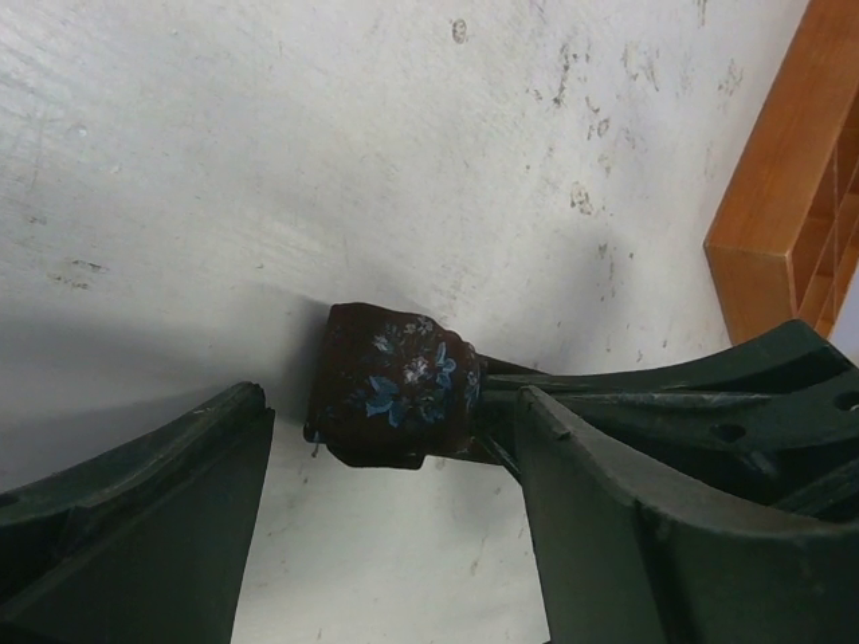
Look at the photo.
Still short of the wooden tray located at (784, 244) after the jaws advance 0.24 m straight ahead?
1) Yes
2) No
2
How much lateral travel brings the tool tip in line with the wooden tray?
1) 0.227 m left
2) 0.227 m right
2
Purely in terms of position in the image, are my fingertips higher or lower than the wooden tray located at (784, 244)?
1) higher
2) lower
2
